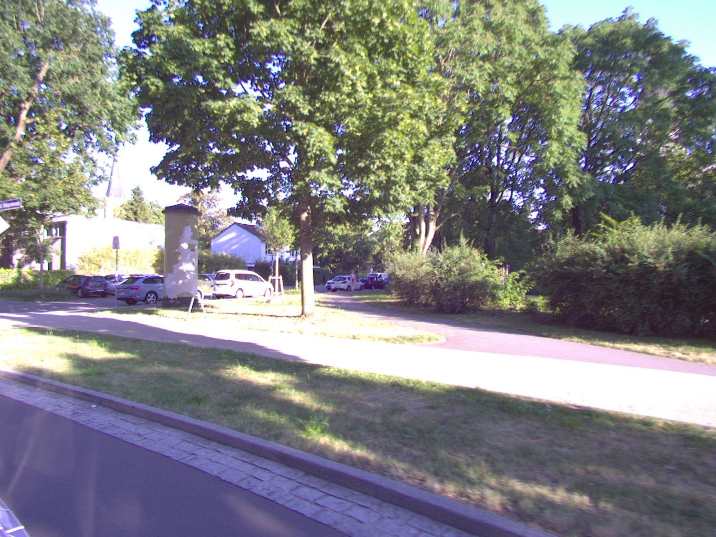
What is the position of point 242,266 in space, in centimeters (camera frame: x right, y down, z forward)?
(-1270, -18, 4865)

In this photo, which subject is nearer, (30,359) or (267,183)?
(30,359)

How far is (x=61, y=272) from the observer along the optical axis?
3680 cm

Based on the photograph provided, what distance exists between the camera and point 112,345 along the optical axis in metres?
9.06

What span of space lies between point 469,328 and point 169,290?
41.1ft

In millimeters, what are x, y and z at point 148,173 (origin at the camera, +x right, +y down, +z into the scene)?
(-5737, -2514, 12018)

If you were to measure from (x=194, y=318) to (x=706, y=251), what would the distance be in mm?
13571

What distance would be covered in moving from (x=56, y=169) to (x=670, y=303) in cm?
2901

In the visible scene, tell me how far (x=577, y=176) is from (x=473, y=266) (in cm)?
1602

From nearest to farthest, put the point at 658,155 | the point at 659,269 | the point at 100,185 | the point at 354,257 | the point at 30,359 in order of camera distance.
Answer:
1. the point at 30,359
2. the point at 659,269
3. the point at 658,155
4. the point at 100,185
5. the point at 354,257

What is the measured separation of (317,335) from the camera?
34.1 ft

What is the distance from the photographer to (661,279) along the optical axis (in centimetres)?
943

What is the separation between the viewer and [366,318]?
585 inches

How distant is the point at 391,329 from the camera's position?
465 inches

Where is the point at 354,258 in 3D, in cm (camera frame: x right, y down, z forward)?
(-52, -144, 6841)

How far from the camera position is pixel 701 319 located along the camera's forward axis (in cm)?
947

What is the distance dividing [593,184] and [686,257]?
20.1 metres

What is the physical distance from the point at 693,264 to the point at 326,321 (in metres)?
8.40

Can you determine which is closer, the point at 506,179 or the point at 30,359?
the point at 30,359

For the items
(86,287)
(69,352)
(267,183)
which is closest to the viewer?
(69,352)

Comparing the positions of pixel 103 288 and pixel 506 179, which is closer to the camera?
pixel 103 288

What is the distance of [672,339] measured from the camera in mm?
9537

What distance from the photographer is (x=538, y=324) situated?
1268 centimetres
